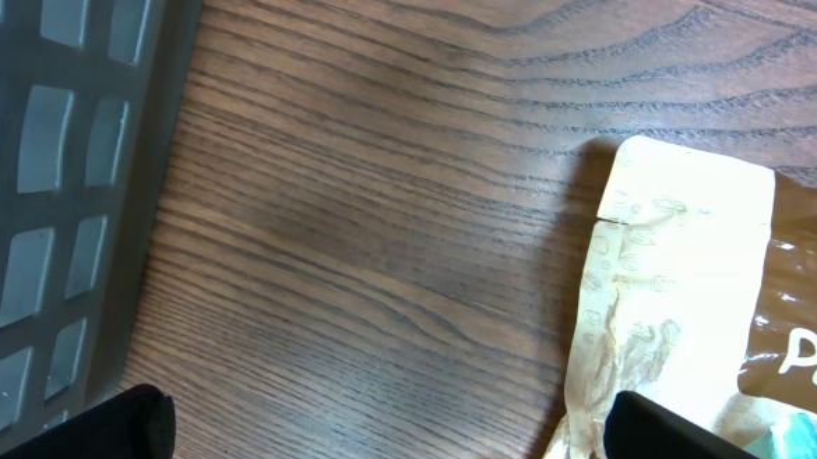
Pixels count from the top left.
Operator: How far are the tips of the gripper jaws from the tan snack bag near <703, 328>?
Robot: 9.3 centimeters.
